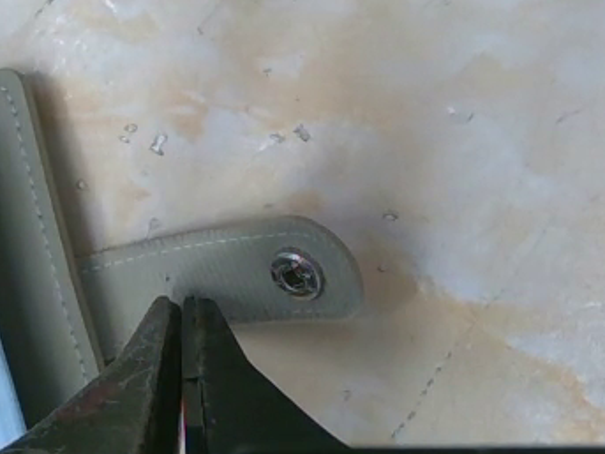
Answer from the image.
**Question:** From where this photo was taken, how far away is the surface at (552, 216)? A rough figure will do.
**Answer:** ~140 millimetres

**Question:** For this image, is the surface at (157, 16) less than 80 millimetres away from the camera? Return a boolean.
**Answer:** False

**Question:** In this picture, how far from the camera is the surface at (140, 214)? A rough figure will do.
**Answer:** ~152 millimetres

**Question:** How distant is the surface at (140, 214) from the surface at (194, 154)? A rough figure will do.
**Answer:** ~17 millimetres

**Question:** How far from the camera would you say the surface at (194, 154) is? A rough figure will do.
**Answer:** ~148 millimetres

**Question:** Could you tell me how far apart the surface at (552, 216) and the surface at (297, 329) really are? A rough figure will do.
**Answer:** ~51 millimetres

